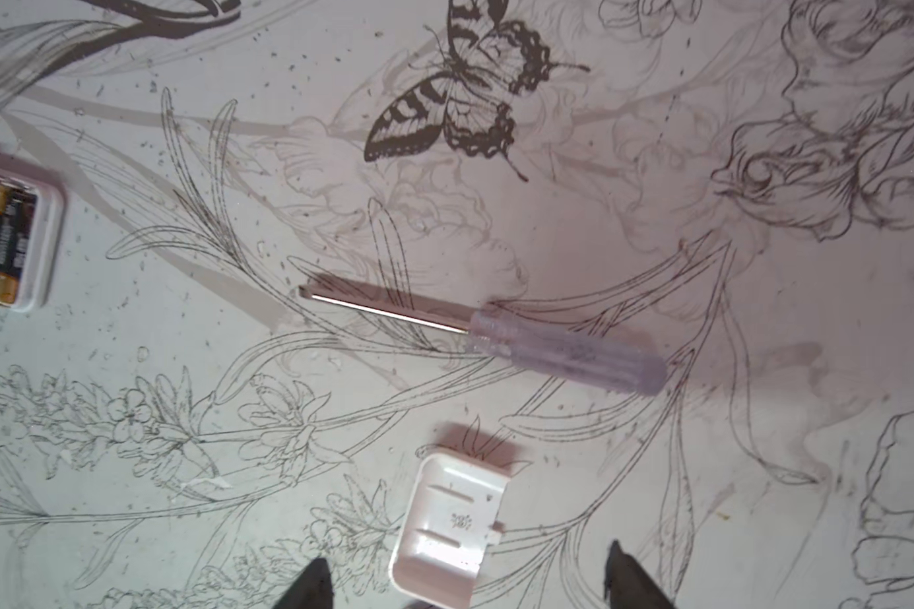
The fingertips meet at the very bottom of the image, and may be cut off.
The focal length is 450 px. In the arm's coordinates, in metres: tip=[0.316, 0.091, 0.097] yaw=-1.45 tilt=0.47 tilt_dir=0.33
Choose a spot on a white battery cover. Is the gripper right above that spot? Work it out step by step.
White battery cover: at (449, 527)
Spot straight below the gripper: (485, 469)
Offset right in the image: about -0.014 m
Offset up in the image: about -0.025 m
Image right, in the arm's axes = (cos(yaw), sin(yaw)) = (cos(-1.45), sin(-1.45)) = (0.121, -0.993)
Image up, in the arm's axes = (-sin(yaw), cos(yaw)) = (0.993, 0.121)
Move = offset right * image right + offset up * image up = -0.014 * (0.121, -0.993) + (-0.025) * (0.993, 0.121) = (-0.027, 0.011) m
New position = tip + move = (0.316, 0.091) + (-0.027, 0.011) = (0.289, 0.102) m
Distance to move = sqrt((-0.027)^2 + 0.011^2) = 0.029 m
Lined up (within 0.02 m)? 0.029 >= 0.02, so no
